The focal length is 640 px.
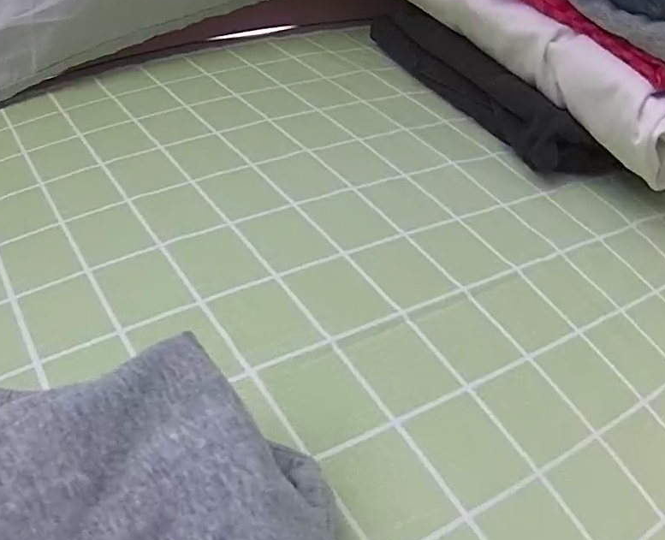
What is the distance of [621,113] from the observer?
0.34 metres

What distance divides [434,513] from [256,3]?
17.81 inches

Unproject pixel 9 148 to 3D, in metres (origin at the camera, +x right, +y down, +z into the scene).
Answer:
(-0.204, -0.089, 0.377)

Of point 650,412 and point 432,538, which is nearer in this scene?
point 432,538

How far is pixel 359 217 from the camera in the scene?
33.8 cm

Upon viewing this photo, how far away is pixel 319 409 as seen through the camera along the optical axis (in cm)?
23.8

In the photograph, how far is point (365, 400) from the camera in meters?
0.24

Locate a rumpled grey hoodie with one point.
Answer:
[42, 509]

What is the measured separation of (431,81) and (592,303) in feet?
0.77

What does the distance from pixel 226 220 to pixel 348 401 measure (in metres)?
0.13

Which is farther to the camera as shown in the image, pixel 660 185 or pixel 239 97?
pixel 239 97

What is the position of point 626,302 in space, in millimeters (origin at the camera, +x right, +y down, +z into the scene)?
(156, 9, 315)

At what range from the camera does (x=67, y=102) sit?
427 millimetres

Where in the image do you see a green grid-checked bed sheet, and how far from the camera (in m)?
[452,304], 0.293 m

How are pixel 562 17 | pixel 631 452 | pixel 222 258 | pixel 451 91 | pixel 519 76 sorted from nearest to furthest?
pixel 631 452
pixel 222 258
pixel 562 17
pixel 519 76
pixel 451 91

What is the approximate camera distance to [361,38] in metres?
0.56

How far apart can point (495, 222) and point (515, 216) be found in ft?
0.06

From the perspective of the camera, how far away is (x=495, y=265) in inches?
12.59

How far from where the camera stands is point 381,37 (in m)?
0.53
